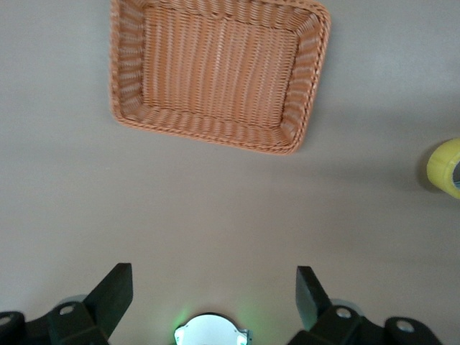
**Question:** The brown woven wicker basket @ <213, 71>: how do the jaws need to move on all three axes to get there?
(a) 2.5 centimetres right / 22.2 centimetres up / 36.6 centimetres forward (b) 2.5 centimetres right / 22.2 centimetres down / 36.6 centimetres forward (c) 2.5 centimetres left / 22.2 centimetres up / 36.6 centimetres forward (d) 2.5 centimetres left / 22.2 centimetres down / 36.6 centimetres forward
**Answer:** c

